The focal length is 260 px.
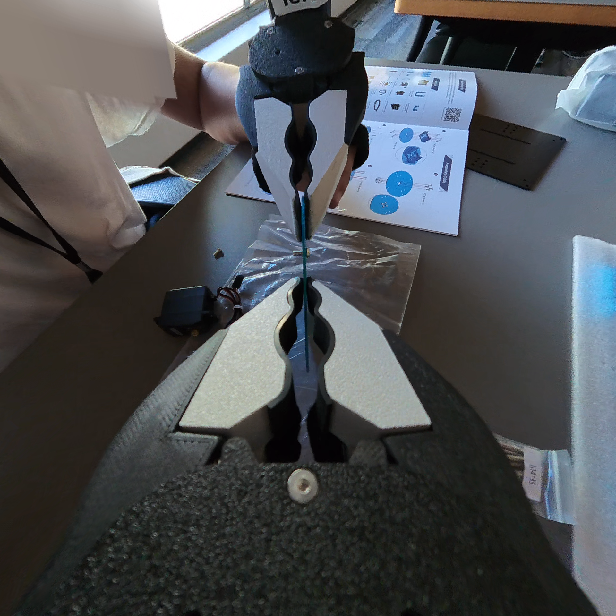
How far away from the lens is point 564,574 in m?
0.042

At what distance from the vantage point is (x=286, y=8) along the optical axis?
17.9cm

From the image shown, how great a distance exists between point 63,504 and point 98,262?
32.7 cm

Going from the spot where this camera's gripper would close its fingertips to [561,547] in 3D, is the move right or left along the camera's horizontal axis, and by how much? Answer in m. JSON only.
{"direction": "right", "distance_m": 0.151}

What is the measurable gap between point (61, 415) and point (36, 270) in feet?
0.691

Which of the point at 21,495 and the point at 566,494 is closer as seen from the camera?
the point at 566,494

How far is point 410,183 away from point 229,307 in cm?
26.9

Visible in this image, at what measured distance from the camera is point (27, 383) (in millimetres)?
226

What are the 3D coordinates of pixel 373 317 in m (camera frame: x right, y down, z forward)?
(0.060, 0.008, 0.237)

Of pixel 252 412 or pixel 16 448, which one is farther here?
pixel 16 448

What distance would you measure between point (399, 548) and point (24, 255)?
441 mm

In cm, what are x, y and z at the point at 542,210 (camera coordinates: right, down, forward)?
(26.2, -10.9, 28.9)

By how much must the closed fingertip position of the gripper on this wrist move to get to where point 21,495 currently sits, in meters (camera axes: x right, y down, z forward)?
(-0.204, 0.149, 0.032)

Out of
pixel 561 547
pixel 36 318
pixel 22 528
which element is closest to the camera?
pixel 561 547

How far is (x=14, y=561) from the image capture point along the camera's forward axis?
0.166m

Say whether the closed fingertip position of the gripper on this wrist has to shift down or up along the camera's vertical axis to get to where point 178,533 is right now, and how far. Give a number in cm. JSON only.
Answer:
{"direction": "down", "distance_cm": 5.3}

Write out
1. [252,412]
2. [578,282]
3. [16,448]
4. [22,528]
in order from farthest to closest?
[578,282]
[16,448]
[22,528]
[252,412]

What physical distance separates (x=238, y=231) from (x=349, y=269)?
0.140 meters

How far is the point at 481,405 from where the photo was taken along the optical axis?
194 mm

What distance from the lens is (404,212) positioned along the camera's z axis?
302 millimetres

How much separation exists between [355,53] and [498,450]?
0.781 feet

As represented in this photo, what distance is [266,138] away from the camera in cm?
17.0

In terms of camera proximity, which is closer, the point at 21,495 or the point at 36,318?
the point at 21,495

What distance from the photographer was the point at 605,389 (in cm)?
19.1

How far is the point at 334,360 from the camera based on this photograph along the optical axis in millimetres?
83

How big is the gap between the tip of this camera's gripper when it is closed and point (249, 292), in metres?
0.122

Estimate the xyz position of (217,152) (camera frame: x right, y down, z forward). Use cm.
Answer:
(-62.0, -106.1, 176.0)
